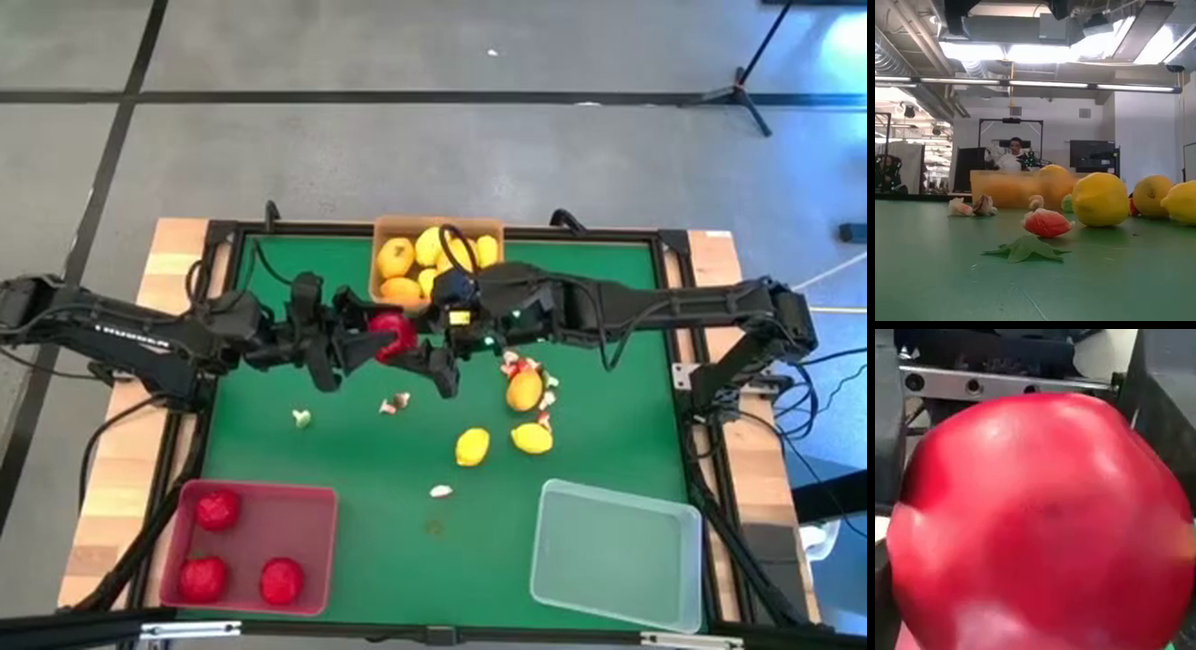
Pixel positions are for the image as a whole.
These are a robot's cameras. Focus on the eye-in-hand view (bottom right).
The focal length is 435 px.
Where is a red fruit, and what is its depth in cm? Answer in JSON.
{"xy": [1045, 553], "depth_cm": 7.6}
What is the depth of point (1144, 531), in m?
0.08
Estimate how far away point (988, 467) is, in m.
0.08
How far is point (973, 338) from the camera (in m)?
0.15
